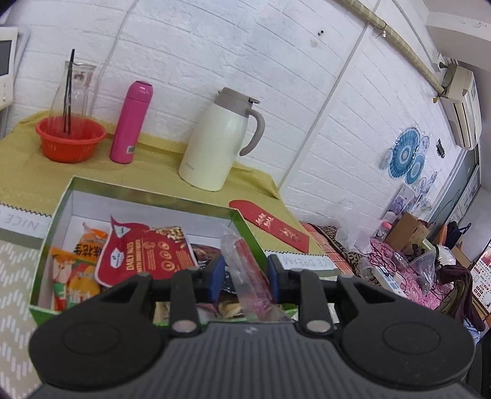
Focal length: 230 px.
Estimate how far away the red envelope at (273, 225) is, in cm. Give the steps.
Physical size ≈ 23.0 cm
Edges: (232, 201), (308, 246)
Apparent size = sqrt((308 - 232)^2 + (246 - 201)^2) = 88 px
Depth = focal length * physical size / apparent size = 230 * 23.0 / 88 = 60.1 cm
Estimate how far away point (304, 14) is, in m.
0.51
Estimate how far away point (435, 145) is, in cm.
116.8
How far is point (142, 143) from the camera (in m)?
0.56
